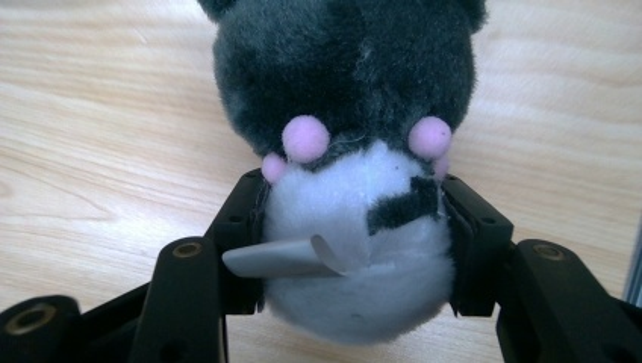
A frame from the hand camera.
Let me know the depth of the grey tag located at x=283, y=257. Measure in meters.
0.063
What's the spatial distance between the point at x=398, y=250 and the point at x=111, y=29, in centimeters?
15.7
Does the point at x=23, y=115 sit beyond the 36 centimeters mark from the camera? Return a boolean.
False
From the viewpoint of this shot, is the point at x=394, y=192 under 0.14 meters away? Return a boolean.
True
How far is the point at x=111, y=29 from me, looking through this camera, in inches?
5.7
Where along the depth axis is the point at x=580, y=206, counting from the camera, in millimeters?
140
